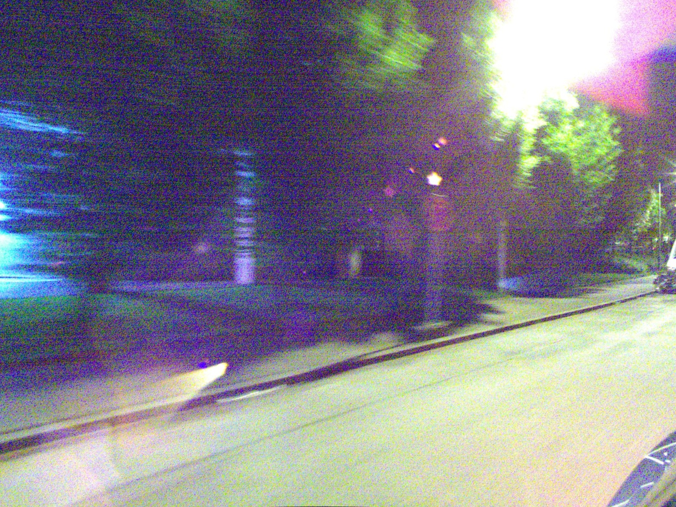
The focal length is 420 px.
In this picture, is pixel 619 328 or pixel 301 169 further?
pixel 619 328

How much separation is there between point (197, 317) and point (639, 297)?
1542cm

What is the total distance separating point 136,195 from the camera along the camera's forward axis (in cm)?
603

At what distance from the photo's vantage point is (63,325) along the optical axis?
6.86m

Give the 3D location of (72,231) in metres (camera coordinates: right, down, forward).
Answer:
(-3.76, -0.30, 5.80)

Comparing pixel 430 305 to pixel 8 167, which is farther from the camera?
pixel 430 305

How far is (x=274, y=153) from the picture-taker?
7382mm

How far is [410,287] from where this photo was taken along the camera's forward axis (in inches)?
539

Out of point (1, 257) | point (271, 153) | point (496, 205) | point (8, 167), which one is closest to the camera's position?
point (8, 167)

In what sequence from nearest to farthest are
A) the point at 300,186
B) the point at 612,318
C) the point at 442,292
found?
the point at 300,186, the point at 612,318, the point at 442,292

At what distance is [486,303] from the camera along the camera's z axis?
12041 mm

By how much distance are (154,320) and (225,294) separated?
3072 mm

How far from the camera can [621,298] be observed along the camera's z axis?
14231 mm

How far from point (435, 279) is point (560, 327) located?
290 inches

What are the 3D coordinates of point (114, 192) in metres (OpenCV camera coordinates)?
(-3.24, -0.85, 5.95)

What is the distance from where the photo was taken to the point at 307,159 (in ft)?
24.7

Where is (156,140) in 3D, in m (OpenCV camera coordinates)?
(-2.50, -1.50, 5.65)

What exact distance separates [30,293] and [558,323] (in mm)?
12398

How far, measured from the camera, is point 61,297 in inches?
364

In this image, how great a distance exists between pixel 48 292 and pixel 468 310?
34.2ft

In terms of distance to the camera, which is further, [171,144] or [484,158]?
[484,158]

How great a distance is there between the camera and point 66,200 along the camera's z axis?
5708 millimetres

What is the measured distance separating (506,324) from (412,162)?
4.68m
